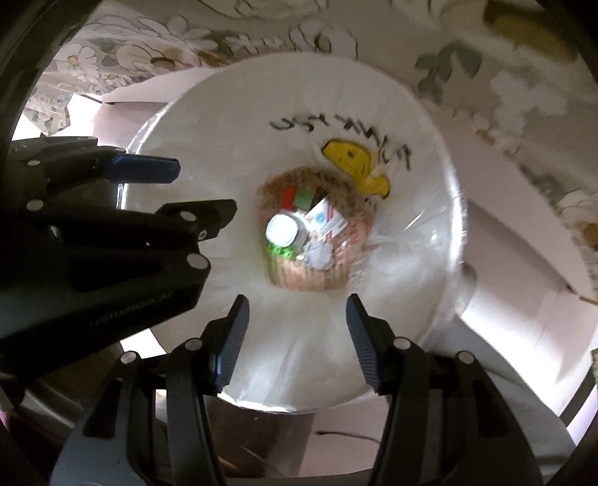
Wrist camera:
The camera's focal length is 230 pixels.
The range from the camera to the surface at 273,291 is 34 centimeters.
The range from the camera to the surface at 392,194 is 21 centimeters.
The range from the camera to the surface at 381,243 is 24 centimeters.
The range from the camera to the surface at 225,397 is 14 centimeters.
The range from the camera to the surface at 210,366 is 7 centimeters.
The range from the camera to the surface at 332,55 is 11 centimeters.
